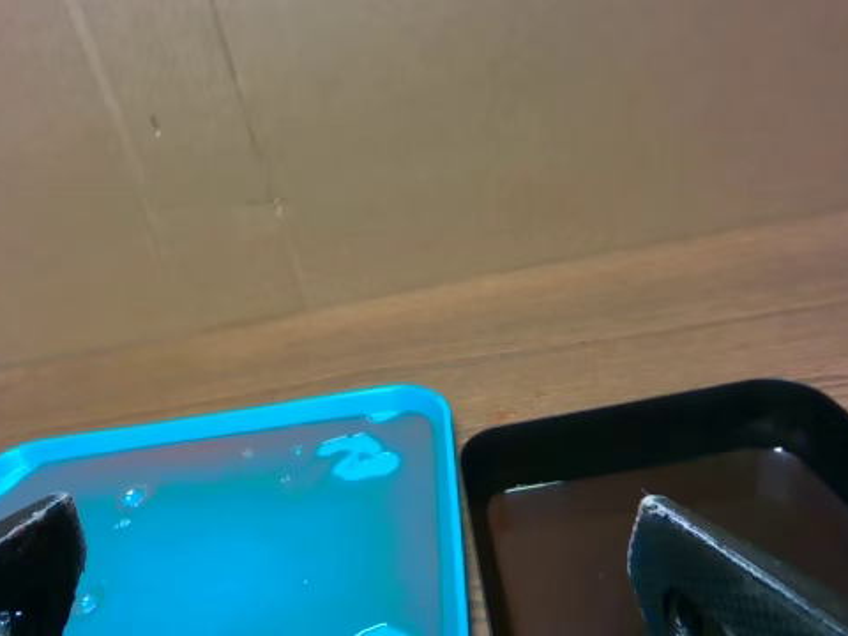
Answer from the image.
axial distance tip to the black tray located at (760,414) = 19 cm
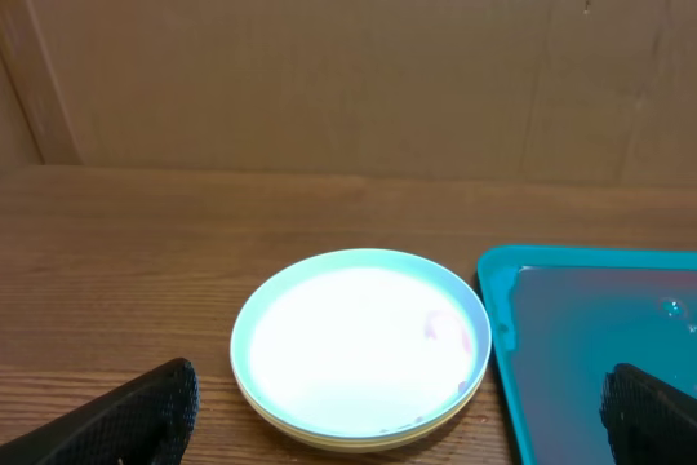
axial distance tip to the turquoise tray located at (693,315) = 23 cm
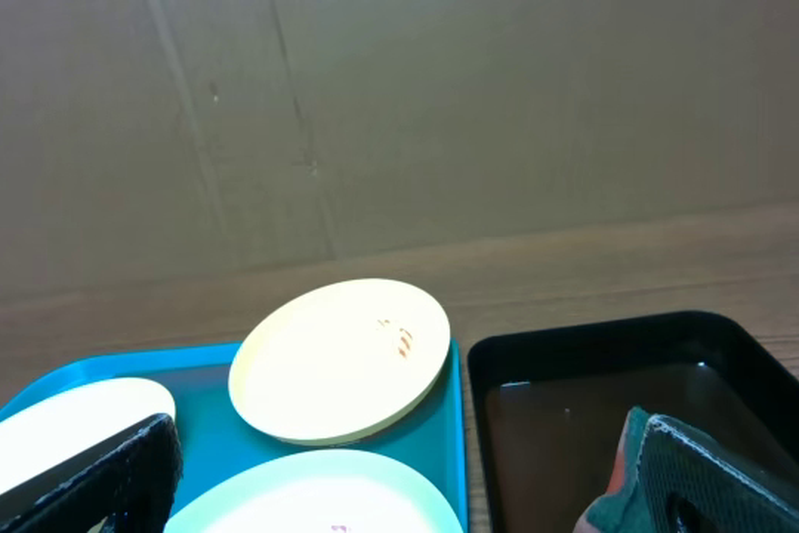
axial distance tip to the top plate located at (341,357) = 28 cm
